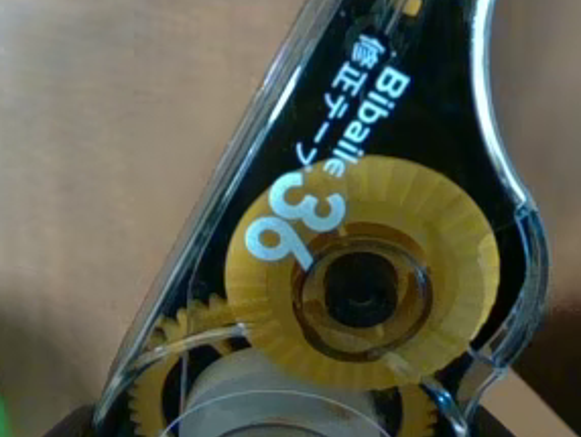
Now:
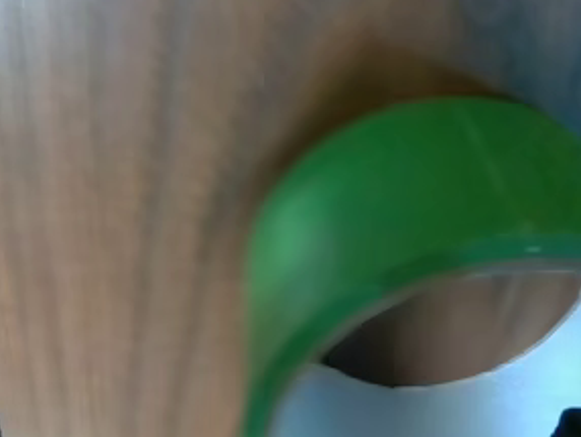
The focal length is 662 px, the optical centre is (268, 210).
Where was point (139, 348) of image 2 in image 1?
out of view
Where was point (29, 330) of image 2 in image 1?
out of view
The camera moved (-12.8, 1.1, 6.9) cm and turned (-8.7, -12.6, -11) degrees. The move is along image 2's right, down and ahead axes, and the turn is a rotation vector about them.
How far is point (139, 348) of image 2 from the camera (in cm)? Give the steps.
Match in image 1: out of view, so can't triangulate
Depth by eye ≈ 18.6 cm
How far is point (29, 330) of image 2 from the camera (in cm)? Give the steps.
Match in image 1: out of view, so can't triangulate
Depth by eye ≈ 18.0 cm
